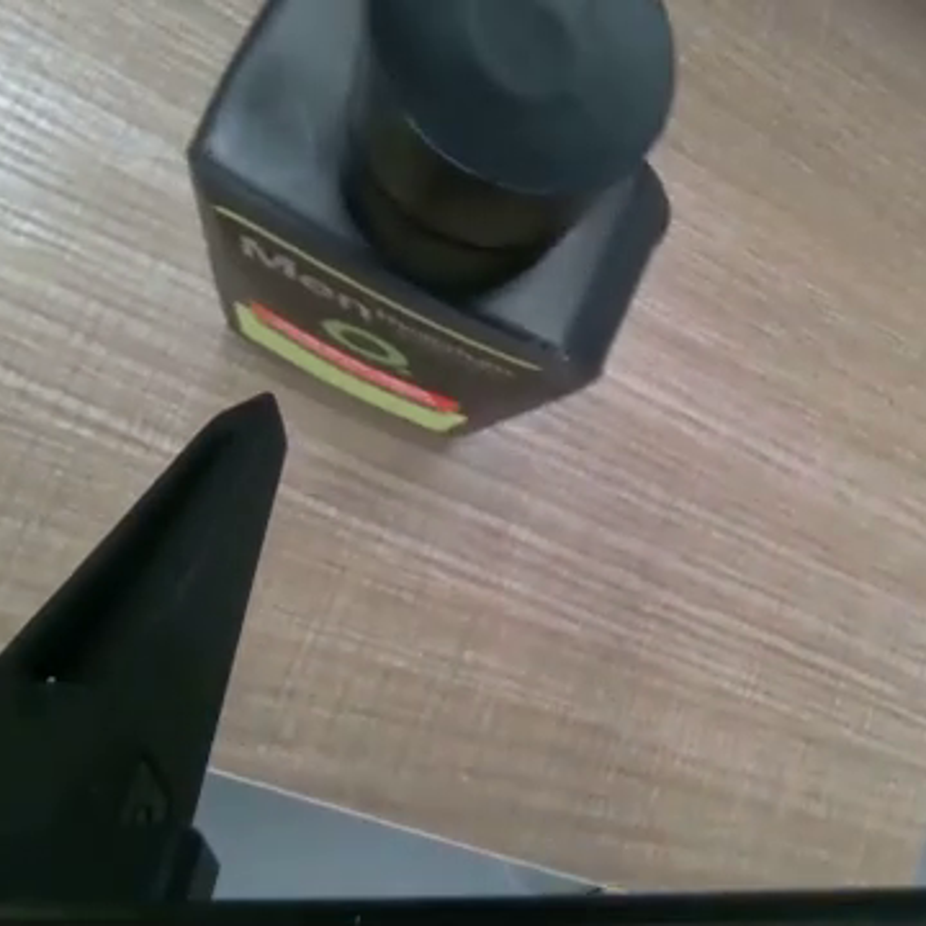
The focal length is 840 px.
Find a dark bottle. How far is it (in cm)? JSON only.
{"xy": [433, 194], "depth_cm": 9.0}
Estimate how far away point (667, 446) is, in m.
0.233
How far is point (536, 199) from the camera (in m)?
0.087
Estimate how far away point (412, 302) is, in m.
0.119
